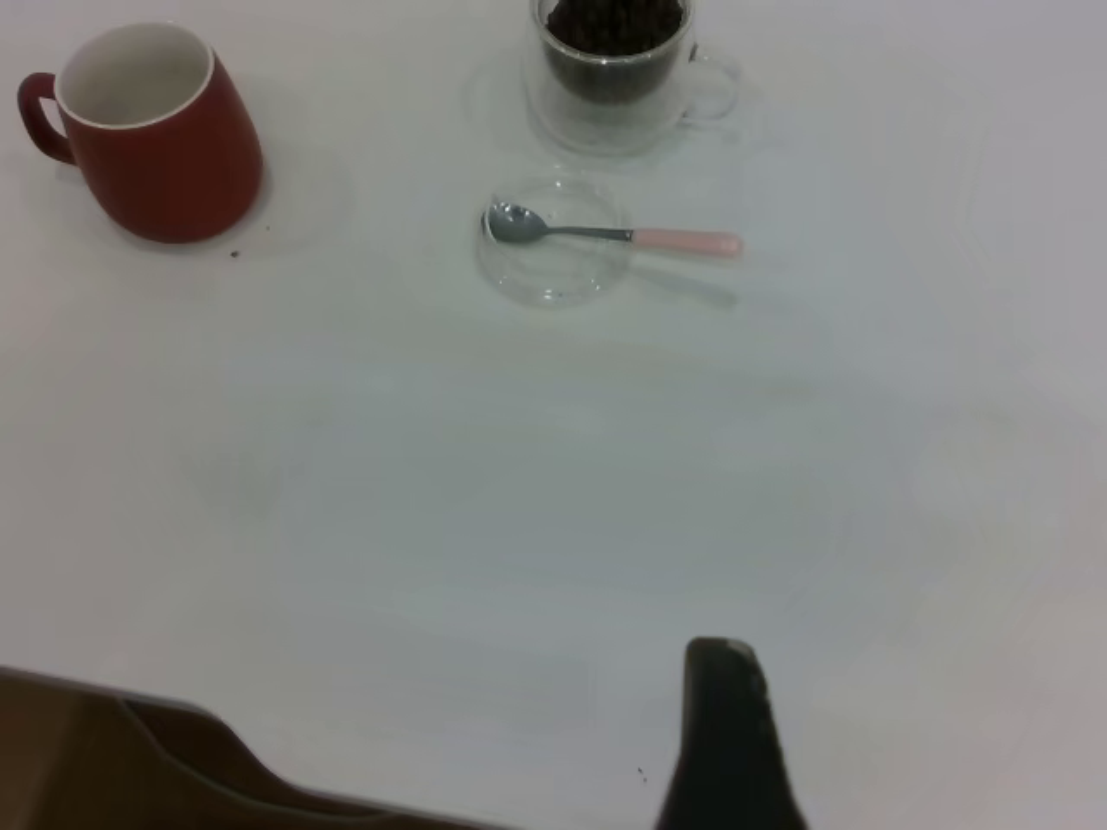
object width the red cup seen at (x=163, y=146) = 87 millimetres
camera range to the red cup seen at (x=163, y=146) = 519 millimetres
